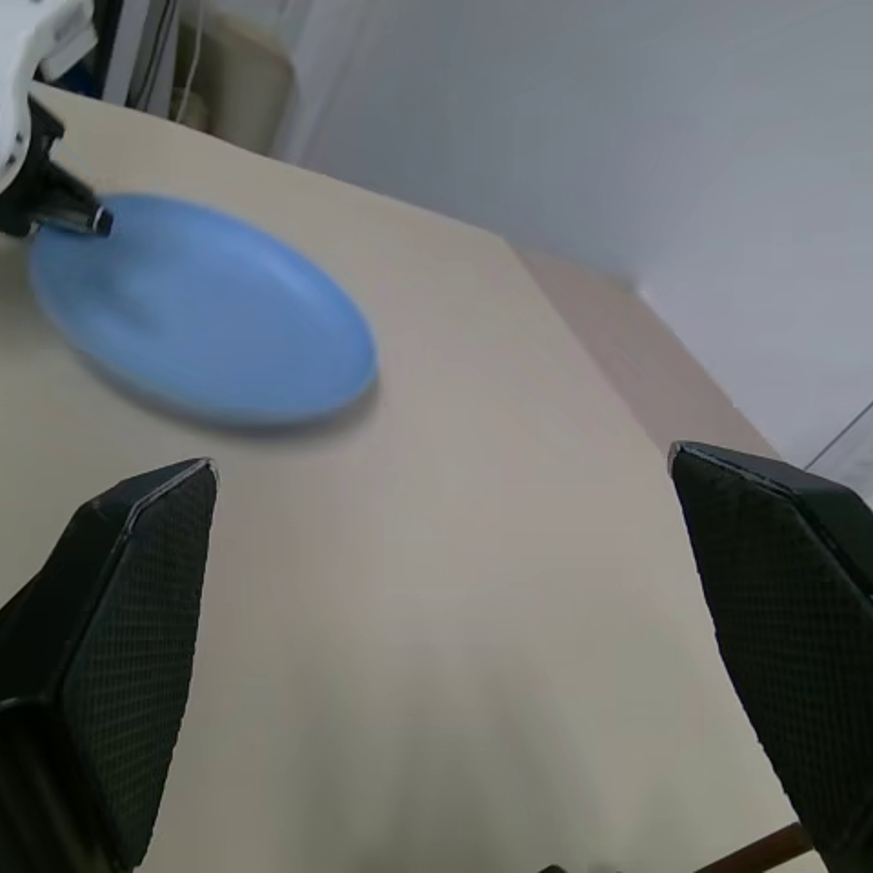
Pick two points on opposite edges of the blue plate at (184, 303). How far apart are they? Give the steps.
Physical size ~ 19.3 cm
Edge pixels: (40, 231), (360, 392)
Size in pixels = sqrt((360 - 40)**2 + (392 - 231)**2) = 358 px
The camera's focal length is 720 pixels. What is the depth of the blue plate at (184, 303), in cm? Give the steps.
Depth = focal length * physical size / size in pixels = 720 * 19.3 / 358 = 38.8 cm
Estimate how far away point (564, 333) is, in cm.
66.6
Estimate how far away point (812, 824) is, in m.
0.07
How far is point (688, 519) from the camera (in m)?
0.10
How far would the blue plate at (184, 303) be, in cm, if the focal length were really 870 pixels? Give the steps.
Depth = focal length * physical size / size in pixels = 870 * 19.3 / 358 = 46.9 cm
